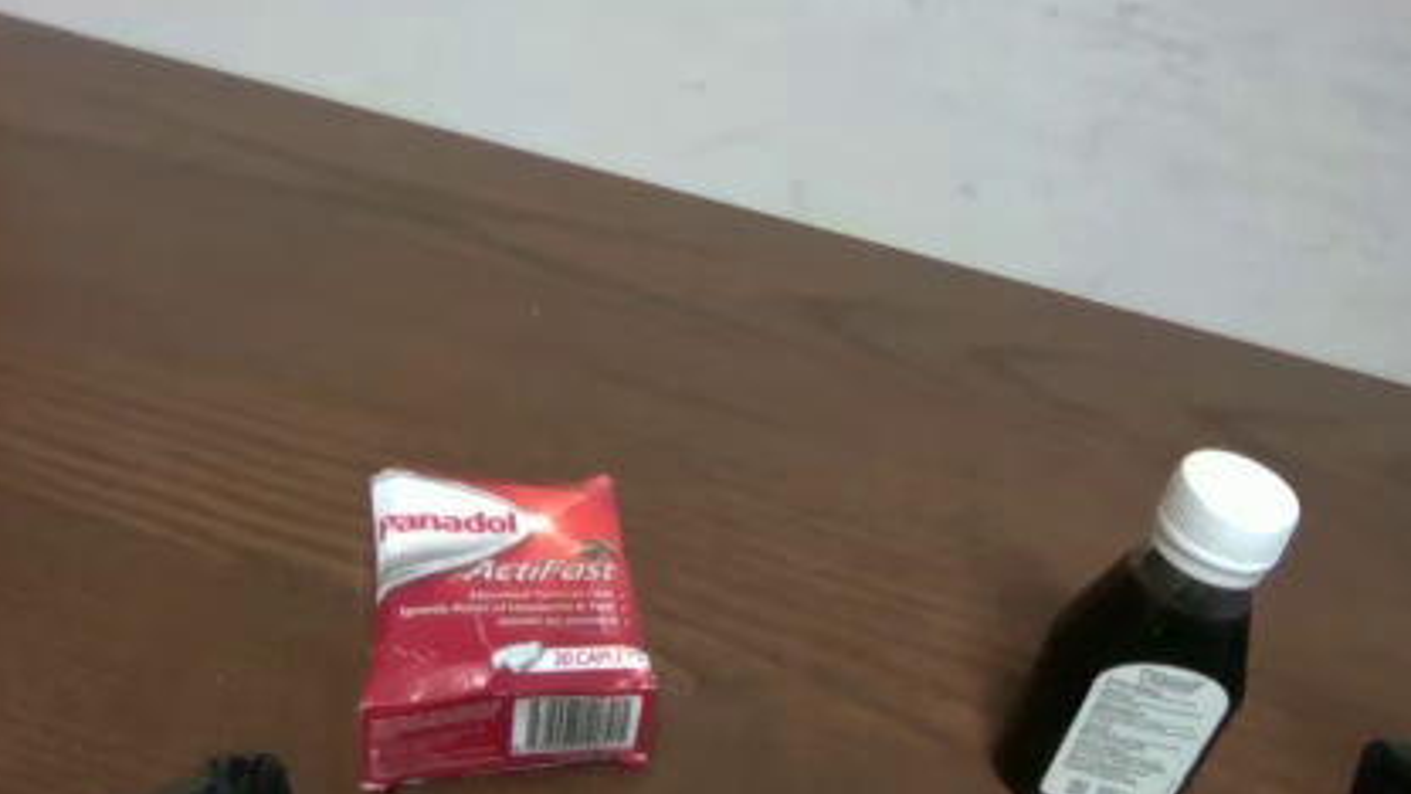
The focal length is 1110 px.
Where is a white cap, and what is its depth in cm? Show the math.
Pixel: (1229, 514)
Edge pixels: (1169, 492), (1284, 550)
Size in pixels = sqrt((1284 - 1169)^2 + (550 - 492)^2) = 129 px
Real size: about 2.9 cm
Distance from the camera = focal length * real size / size in pixels = 1110 * 2.9 / 129 = 25.0 cm
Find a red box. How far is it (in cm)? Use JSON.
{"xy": [510, 687], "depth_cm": 26.5}
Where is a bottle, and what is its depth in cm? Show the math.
Pixel: (1137, 683)
Edge pixels: (1074, 601), (1244, 686)
Size in pixels = sqrt((1244 - 1074)^2 + (686 - 601)^2) = 190 px
Real size: about 4.6 cm
Distance from the camera = focal length * real size / size in pixels = 1110 * 4.6 / 190 = 26.9 cm
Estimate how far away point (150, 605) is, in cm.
30.2
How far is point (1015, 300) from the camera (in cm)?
59.1
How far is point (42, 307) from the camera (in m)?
0.41
